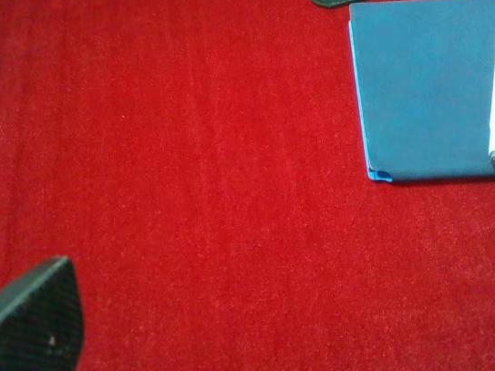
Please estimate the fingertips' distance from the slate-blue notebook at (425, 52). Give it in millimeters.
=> 333 millimetres
